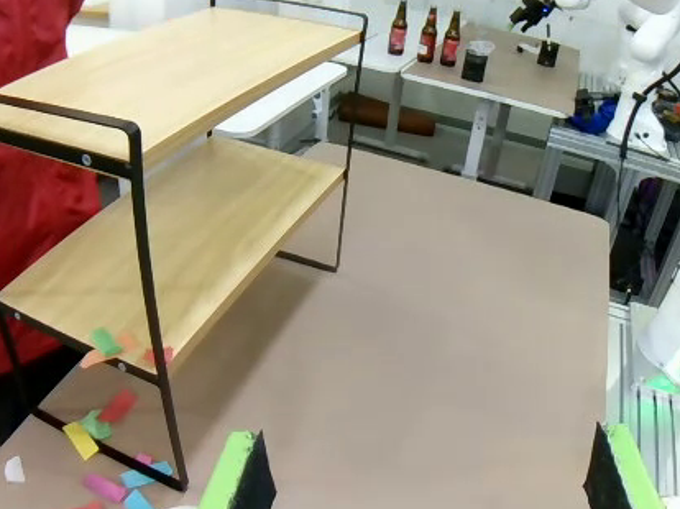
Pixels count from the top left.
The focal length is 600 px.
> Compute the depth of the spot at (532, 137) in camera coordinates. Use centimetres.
360.6 centimetres.
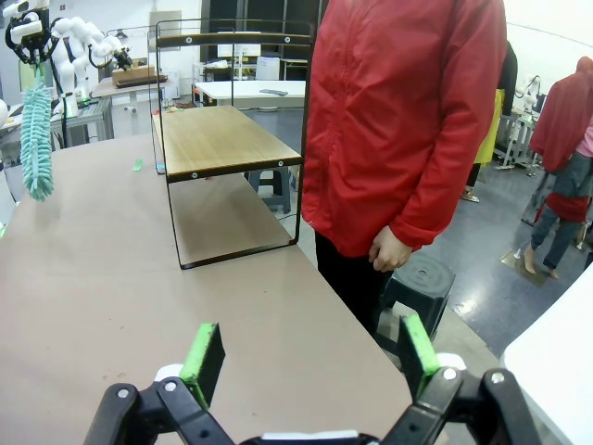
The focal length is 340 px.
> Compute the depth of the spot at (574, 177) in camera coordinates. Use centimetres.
145.7 centimetres.
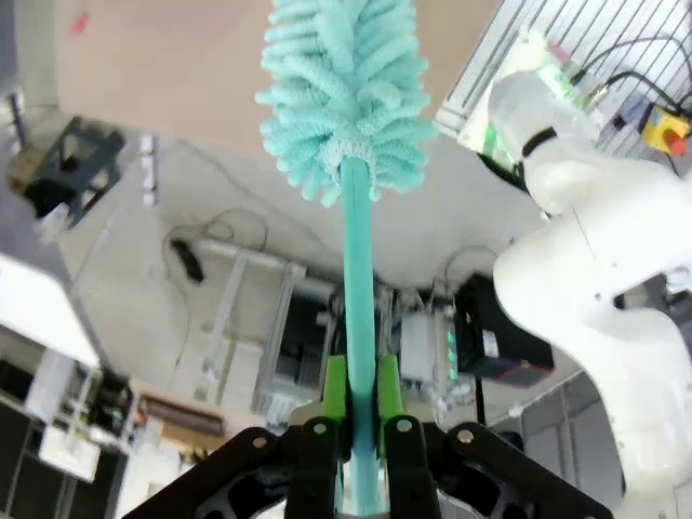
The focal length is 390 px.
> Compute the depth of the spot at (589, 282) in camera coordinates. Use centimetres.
34.4 centimetres.
